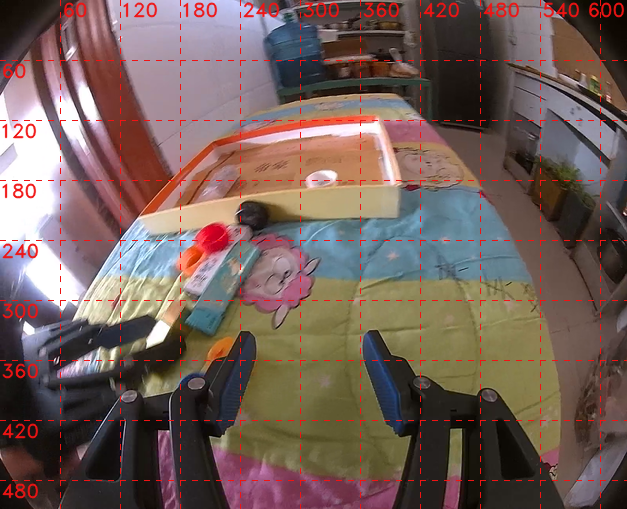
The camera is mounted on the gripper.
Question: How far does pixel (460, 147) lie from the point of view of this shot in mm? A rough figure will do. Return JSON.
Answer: {"estimate_mm": 1357}

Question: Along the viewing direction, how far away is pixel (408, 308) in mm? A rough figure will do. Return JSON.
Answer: {"estimate_mm": 142}

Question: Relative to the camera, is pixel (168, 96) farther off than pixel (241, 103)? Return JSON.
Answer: {"estimate": false}

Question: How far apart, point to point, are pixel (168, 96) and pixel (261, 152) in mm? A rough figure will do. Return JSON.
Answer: {"estimate_mm": 288}

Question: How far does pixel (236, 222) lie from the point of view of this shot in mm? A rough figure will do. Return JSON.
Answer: {"estimate_mm": 226}

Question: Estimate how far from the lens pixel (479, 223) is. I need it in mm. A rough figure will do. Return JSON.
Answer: {"estimate_mm": 175}

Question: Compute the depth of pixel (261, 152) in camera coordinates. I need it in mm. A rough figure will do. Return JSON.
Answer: {"estimate_mm": 348}

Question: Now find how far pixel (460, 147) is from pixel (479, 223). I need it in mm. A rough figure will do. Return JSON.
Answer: {"estimate_mm": 1768}

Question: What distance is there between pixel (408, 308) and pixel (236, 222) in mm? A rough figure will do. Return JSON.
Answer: {"estimate_mm": 176}

